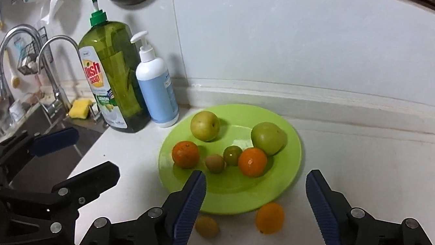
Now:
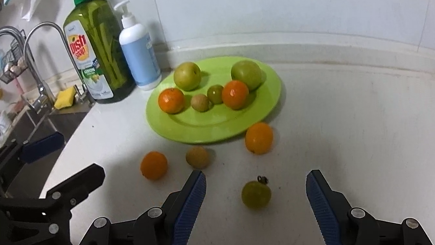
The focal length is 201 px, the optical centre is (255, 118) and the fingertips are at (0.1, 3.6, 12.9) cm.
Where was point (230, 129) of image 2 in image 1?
[242, 203]
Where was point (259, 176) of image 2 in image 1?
out of view
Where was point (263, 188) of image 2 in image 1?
out of view
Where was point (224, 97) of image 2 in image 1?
[241, 163]
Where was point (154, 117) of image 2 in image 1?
[167, 161]
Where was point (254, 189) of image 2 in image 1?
out of view
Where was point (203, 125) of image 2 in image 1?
[215, 189]
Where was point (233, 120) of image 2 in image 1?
[246, 191]
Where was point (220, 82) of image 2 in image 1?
[239, 139]
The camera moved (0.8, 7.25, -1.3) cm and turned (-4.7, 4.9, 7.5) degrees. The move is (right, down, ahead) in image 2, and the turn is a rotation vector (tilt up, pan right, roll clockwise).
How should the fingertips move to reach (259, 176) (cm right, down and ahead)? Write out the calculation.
Same point in image 1: out of view, so can't triangulate
Estimated depth ≈ 19.3 cm
Right of the camera ≈ 0.3 cm
Down from the camera ≈ 5.7 cm
Offset = (right, down, depth) - fingertips = (0.3, 5.7, 19.3) - (0.1, 3.6, 12.9) = (0.2, 2.1, 6.4) cm
If I closed now, would that point be between the fingertips? no
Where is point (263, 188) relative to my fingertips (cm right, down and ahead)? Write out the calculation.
Same point in image 1: out of view, so can't triangulate
Estimated depth ≈ 18.1 cm
Right of the camera ≈ 0.7 cm
Down from the camera ≈ 6.5 cm
Offset = (right, down, depth) - fingertips = (0.7, 6.5, 18.1) - (0.1, 3.6, 12.9) = (0.6, 2.9, 5.2) cm
If I closed now, would that point be between the fingertips? no
